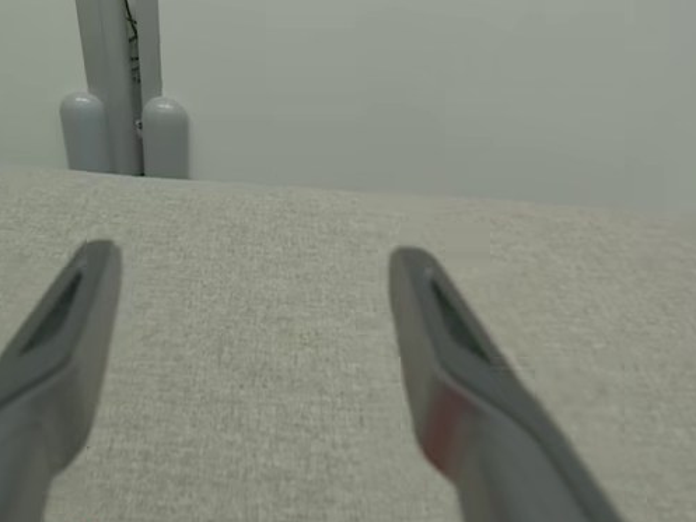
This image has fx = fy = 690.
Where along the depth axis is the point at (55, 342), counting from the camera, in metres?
Roughly 0.081m
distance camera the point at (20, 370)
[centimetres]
Roughly 7.6cm
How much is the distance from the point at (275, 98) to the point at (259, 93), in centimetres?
Roughly 1.4cm
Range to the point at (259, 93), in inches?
Roughly 21.7in
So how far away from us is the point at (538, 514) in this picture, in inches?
Roughly 2.8in
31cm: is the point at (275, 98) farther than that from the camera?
Yes
